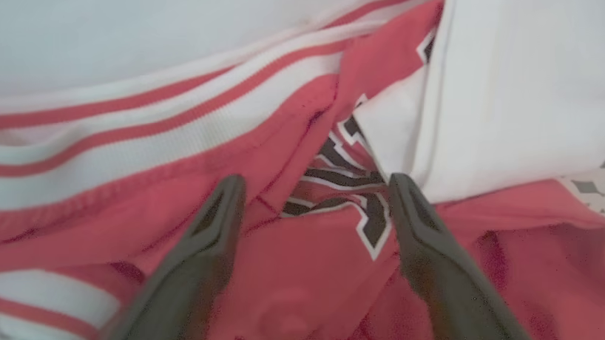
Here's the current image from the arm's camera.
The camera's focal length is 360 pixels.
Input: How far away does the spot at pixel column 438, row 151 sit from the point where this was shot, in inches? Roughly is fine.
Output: ~4 inches
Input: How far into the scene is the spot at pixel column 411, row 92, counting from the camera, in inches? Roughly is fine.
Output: ~4 inches
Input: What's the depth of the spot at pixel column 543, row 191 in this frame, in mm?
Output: ~118 millimeters
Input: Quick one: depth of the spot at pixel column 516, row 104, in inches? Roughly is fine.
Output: ~4 inches
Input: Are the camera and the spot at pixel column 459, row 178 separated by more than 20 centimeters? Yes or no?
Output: No
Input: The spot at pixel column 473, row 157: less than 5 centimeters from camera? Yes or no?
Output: No
